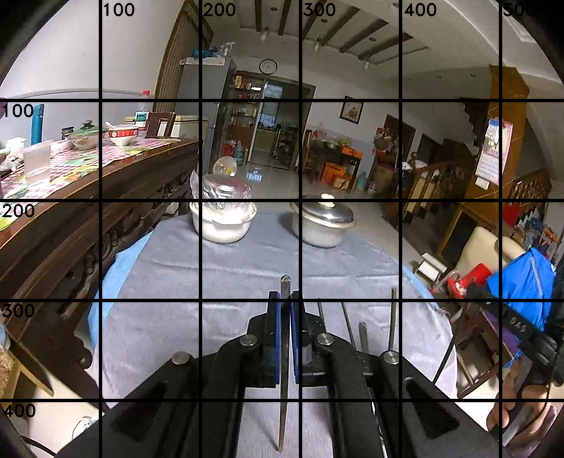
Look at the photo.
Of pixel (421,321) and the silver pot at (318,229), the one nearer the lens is pixel (421,321).
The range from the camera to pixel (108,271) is 13 inches.
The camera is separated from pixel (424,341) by 15 inches.
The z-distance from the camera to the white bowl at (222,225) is 20 inches.
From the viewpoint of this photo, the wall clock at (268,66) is 133 inches away.
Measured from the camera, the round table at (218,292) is 16 inches away.
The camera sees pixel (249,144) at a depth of 169 inches.
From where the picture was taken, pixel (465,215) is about 67 inches away.
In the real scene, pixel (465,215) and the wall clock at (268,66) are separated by 172 inches, point to point.
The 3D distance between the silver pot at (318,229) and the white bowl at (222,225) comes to 11 inches.
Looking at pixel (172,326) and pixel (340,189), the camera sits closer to pixel (172,326).
